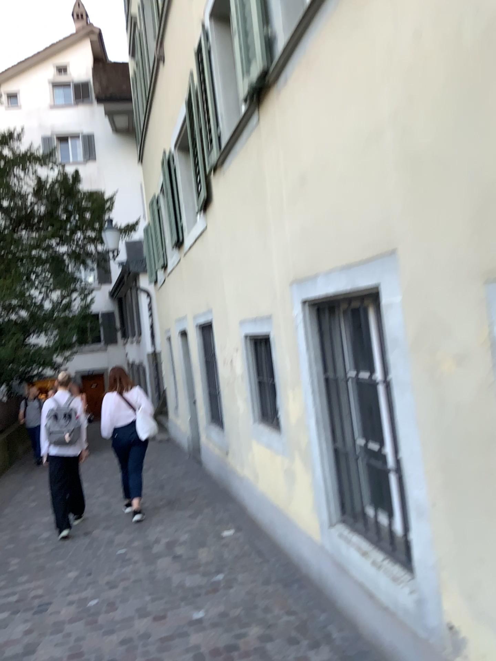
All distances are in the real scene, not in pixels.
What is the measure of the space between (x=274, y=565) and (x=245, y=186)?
2836 mm

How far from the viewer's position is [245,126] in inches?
159

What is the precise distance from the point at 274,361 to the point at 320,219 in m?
1.40

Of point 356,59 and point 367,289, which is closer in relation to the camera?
point 356,59

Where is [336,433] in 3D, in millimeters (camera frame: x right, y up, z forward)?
(533, -663, 3287)

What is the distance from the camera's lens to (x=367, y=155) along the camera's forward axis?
90.7 inches

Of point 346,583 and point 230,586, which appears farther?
point 230,586

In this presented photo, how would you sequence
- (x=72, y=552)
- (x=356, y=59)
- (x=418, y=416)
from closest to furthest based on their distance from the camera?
(x=418, y=416) → (x=356, y=59) → (x=72, y=552)

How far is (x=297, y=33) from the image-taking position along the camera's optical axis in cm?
291

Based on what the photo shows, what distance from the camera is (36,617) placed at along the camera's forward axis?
144 inches

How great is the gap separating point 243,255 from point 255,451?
5.66ft

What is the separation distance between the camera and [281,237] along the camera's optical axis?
11.5 ft

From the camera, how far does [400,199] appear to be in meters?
2.09

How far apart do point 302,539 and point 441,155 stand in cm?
286

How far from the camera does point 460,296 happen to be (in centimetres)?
180

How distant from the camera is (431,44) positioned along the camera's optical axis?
5.90 feet

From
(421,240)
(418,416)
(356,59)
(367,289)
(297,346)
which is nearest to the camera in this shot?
(421,240)

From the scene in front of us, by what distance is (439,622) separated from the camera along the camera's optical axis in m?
2.18

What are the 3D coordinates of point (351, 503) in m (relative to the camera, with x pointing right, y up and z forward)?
(0.60, -1.03, 3.13)

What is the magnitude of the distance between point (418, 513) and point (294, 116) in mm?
2163

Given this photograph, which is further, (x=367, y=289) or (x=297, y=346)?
(x=297, y=346)

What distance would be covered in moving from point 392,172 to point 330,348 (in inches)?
55.2

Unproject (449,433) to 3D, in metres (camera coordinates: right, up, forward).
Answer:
(0.72, -0.39, 1.94)
